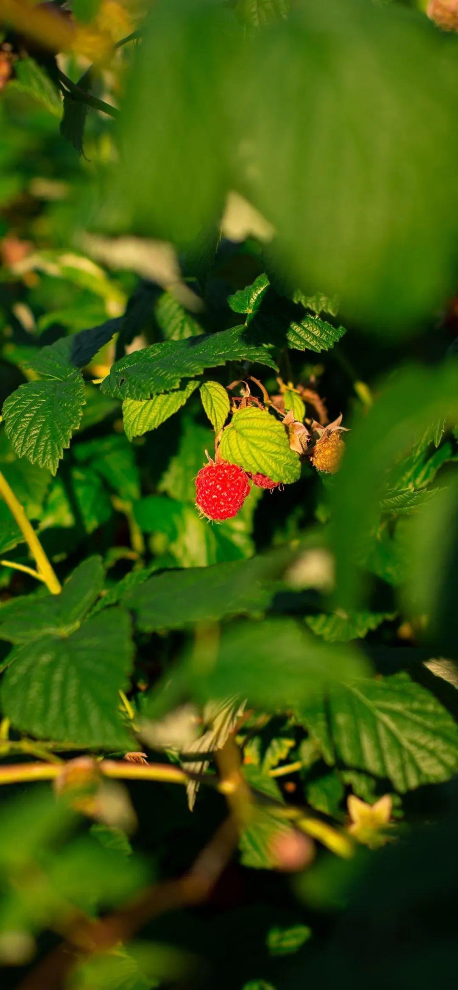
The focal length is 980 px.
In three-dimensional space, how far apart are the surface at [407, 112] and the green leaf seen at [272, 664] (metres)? approx 0.135 metres
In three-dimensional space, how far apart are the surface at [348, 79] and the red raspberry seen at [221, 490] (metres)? approx 0.190 metres
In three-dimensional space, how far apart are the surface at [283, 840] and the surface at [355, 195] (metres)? approx 0.251 metres
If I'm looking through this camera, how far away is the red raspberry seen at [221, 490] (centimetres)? Close to 34.4 centimetres.
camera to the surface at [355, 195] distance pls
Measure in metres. 0.166 metres or so.
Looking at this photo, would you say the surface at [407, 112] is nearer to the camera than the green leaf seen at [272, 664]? Yes
